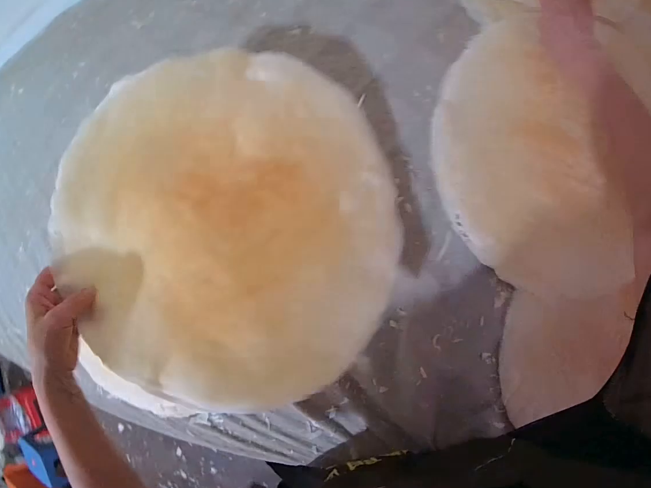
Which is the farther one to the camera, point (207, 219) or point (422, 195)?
point (422, 195)

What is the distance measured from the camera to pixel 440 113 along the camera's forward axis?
0.39 meters

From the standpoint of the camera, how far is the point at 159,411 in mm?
494

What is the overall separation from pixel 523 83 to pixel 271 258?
0.36 meters

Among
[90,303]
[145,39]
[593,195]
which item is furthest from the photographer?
[145,39]

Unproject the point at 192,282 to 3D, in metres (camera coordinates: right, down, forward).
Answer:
(-0.120, 0.037, 0.308)

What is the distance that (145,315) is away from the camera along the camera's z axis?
0.29 meters

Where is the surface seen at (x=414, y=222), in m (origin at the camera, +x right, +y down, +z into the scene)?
(0.105, -0.024, 0.409)

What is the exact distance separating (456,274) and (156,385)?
1.106 feet

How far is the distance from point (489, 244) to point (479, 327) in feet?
0.33

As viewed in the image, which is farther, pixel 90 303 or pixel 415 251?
pixel 415 251

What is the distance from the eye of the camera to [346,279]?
340 millimetres

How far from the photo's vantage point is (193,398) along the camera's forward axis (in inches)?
10.75

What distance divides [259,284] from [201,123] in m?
0.17

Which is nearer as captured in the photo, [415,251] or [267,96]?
[267,96]

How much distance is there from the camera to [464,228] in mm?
387

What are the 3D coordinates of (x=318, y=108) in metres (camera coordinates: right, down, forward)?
(-0.006, -0.145, 0.363)

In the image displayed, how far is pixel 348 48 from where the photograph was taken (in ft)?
1.37

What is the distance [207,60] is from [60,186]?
0.22 m

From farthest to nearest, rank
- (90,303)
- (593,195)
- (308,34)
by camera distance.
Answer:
1. (308,34)
2. (593,195)
3. (90,303)

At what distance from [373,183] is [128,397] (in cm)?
51.4

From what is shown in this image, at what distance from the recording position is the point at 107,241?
0.991 feet

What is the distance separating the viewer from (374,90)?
0.41 m
